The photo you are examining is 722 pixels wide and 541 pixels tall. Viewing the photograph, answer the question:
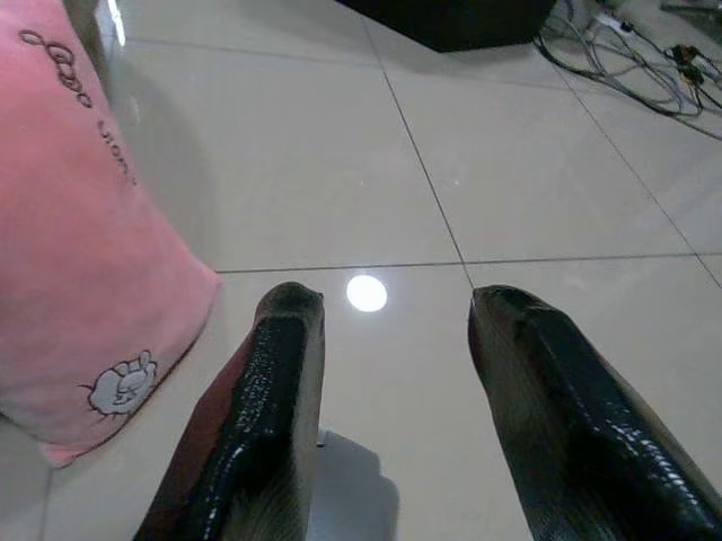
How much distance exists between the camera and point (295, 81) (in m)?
0.903

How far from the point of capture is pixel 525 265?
2.575ft

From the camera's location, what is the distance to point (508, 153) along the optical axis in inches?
36.86

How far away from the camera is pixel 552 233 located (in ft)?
2.763

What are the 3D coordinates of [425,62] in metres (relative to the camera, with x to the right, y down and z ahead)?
(0.153, -0.473, 1.064)

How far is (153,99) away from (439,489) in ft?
2.478

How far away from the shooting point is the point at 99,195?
1.236 ft

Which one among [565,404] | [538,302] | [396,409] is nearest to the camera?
[565,404]

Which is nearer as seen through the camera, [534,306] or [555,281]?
[534,306]

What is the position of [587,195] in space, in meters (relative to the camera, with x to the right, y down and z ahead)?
(0.456, -0.143, 0.923)

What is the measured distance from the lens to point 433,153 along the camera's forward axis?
0.883 m

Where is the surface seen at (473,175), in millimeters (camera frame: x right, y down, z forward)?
(216, -174, 877)

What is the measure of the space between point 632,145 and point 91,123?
44.15 inches

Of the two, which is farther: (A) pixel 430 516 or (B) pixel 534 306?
(A) pixel 430 516

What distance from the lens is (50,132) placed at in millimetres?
322

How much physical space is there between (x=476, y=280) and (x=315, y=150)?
359 millimetres

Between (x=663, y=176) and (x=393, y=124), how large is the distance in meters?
0.636

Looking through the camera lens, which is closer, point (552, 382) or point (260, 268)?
point (552, 382)

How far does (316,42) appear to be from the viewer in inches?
39.29

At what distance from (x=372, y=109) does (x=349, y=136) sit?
0.333 ft

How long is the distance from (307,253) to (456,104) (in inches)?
20.98

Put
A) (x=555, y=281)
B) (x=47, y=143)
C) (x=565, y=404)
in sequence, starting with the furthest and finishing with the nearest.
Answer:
(x=555, y=281) > (x=47, y=143) > (x=565, y=404)

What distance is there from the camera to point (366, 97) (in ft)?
3.050
